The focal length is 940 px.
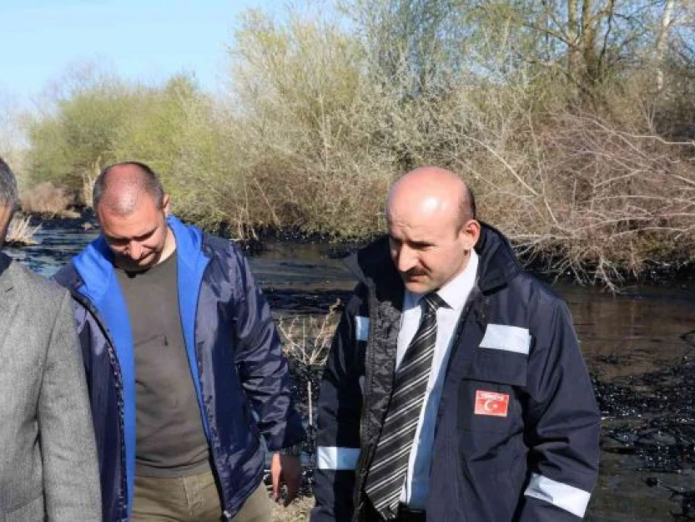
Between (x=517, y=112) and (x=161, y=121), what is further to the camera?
(x=161, y=121)

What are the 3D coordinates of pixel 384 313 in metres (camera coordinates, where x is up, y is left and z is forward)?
(-0.15, -0.11, 2.74)

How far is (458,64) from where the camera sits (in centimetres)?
2387

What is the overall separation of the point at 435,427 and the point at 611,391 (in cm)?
800

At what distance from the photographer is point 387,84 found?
24469mm

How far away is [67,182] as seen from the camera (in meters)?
37.9

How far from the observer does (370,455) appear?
270 centimetres

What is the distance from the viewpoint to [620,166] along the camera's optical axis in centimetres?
1635

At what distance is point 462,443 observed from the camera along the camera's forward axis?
2.50 meters

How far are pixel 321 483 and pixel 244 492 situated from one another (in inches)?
25.1

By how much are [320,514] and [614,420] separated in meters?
6.74

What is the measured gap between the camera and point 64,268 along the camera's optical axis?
3.35m

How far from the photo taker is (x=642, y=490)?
7.24 metres

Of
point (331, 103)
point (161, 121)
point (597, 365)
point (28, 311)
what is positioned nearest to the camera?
point (28, 311)

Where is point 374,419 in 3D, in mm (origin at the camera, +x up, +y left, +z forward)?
(-456, -77, 2700)

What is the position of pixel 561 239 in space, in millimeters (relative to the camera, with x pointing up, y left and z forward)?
(379, -3743, 16322)

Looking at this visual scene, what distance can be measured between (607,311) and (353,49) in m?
13.0

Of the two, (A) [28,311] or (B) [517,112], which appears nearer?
(A) [28,311]

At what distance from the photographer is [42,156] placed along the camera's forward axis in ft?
125

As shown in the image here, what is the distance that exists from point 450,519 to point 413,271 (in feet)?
2.21

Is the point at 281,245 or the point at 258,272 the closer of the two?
the point at 258,272

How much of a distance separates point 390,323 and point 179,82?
110ft

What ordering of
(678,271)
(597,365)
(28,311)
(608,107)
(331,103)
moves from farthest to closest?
1. (331,103)
2. (608,107)
3. (678,271)
4. (597,365)
5. (28,311)
